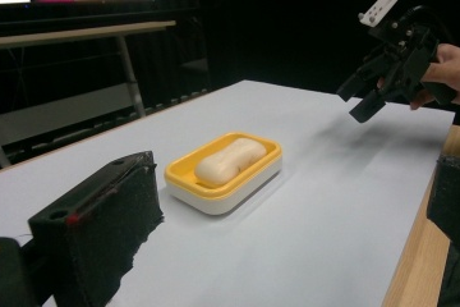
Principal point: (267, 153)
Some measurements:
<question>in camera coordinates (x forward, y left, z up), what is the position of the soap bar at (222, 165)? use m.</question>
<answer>(0.311, 0.050, -0.013)</answer>
